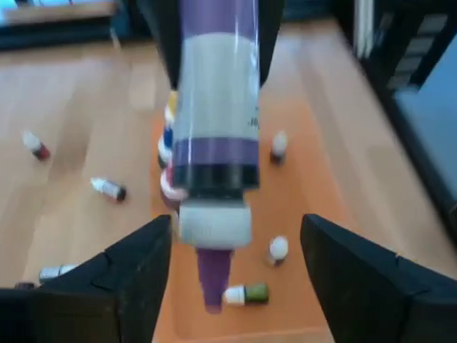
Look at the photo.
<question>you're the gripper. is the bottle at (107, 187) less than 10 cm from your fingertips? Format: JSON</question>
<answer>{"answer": false}</answer>
